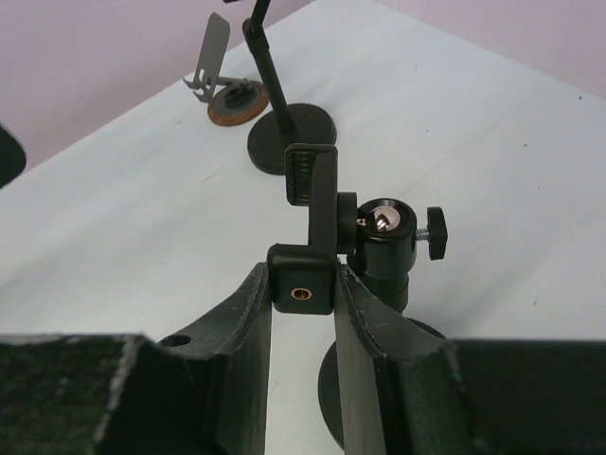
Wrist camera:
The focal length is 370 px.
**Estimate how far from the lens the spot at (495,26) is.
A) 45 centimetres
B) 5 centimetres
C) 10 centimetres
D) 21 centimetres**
A

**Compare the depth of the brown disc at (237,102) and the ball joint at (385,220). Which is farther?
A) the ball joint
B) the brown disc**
B

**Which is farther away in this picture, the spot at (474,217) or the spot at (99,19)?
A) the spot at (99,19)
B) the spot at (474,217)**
A

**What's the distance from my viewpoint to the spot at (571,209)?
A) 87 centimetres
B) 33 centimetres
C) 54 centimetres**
B

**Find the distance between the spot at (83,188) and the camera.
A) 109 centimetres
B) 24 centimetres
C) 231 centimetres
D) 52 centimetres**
D

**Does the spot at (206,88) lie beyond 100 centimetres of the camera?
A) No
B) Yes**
A

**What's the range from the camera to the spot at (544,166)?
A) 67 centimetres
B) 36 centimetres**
B

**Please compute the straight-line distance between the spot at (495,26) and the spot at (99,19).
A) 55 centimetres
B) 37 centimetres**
A

